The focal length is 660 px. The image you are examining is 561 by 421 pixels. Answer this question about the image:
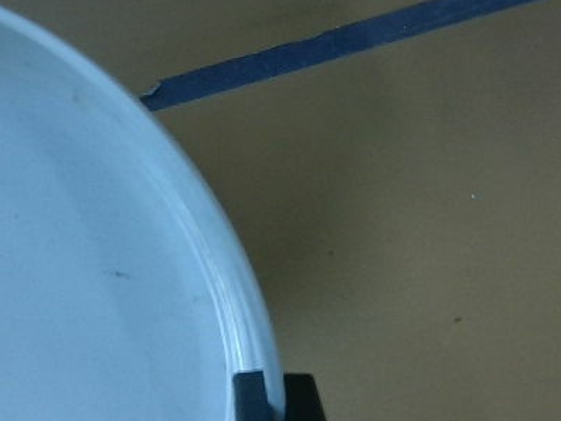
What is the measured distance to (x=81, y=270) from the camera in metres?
0.19

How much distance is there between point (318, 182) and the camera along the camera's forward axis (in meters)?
0.24

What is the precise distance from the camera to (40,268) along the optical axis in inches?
7.70

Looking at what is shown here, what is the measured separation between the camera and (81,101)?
0.598ft

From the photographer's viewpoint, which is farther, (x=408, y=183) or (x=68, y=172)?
(x=408, y=183)

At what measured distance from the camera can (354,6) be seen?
225 mm

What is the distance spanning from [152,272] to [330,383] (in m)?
0.10

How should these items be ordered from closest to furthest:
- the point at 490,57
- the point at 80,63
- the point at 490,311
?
the point at 80,63 → the point at 490,57 → the point at 490,311

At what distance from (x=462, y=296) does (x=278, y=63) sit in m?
0.11

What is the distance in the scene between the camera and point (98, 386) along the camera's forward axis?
0.646 feet

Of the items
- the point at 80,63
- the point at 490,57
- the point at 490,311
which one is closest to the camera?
the point at 80,63

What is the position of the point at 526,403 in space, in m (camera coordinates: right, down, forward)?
(0.091, 0.072, 0.258)

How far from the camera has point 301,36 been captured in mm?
227

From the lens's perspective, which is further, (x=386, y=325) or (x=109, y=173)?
(x=386, y=325)

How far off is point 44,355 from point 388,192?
129 millimetres

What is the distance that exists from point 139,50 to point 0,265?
0.09m

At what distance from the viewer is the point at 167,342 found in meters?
0.19

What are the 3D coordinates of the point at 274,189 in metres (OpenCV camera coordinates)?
(-0.002, -0.008, 0.239)

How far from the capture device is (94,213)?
189 mm

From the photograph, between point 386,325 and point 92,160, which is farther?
point 386,325

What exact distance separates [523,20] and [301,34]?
0.07 meters

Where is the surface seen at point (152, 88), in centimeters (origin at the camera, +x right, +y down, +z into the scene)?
(-4.6, -4.3, 23.0)

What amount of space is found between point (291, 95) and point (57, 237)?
3.70 inches
